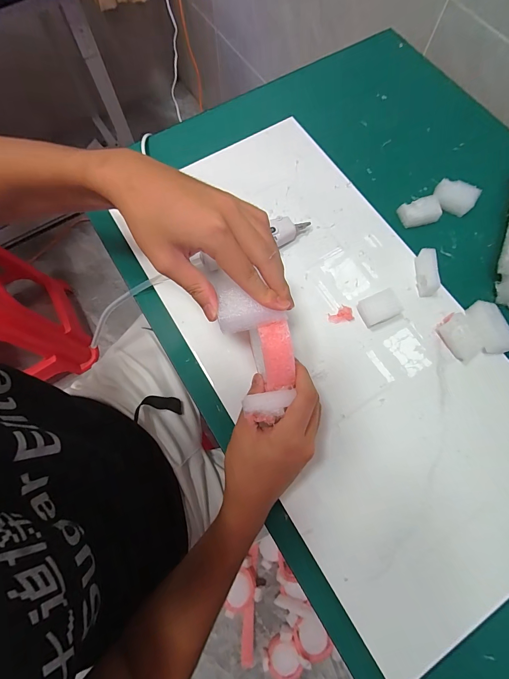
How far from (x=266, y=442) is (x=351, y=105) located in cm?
51.2

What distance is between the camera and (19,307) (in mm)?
887

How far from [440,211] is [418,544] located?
386 millimetres

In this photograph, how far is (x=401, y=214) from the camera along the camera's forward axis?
425mm

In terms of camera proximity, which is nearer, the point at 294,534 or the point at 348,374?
the point at 294,534

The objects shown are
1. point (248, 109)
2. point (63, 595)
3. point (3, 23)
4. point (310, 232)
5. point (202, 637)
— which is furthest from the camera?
point (3, 23)

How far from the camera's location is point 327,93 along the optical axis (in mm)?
492

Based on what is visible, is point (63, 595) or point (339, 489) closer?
point (63, 595)

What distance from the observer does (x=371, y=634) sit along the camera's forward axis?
11.36 inches

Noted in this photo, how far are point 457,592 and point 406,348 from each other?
233 mm

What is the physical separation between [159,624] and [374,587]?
0.670 feet

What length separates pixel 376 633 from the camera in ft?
0.94

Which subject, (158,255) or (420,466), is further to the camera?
(420,466)

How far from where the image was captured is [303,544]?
12.23 inches

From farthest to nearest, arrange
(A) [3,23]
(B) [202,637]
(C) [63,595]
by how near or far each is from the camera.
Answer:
1. (A) [3,23]
2. (B) [202,637]
3. (C) [63,595]

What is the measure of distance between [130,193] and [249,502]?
25.9 cm

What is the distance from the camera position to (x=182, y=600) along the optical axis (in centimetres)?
29.6

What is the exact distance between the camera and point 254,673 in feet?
2.90

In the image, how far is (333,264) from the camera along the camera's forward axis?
39.9 centimetres

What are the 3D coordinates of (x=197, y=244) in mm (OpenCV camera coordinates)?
(-40, -66, 225)

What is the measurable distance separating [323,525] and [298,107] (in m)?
0.56

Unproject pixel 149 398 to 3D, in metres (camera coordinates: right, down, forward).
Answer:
(-0.159, 0.090, 0.485)

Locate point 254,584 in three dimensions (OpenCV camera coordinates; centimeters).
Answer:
(0.1, 69.1, 90.4)
